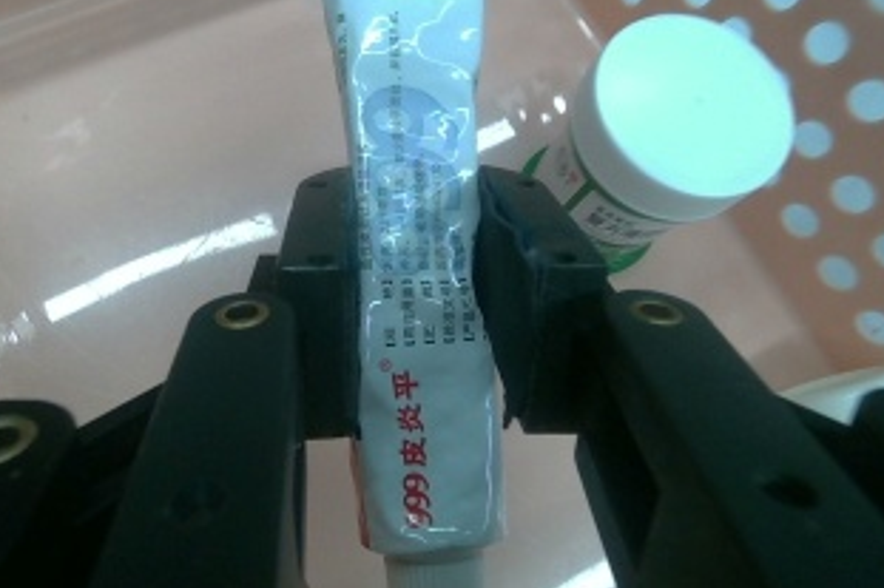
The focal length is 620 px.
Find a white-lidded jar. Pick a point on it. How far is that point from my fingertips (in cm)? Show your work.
Where the fingertips would meet: at (411, 235), depth: about 10.8 cm
White-lidded jar: at (677, 137), depth: about 11.5 cm
Forward = object depth - fingertip depth = 11.5 - 10.8 = 0.7 cm
Right of the fingertips: about 5.0 cm
Down from the fingertips: about -1.9 cm
Straight-line distance = sqrt(forward^2 + right^2 + down^2) = sqrt(0.7^2 + 5.0^2 + (-1.9)^2) = 5.4 cm
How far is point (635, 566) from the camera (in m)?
0.07
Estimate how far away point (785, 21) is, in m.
0.13
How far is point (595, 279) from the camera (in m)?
0.08
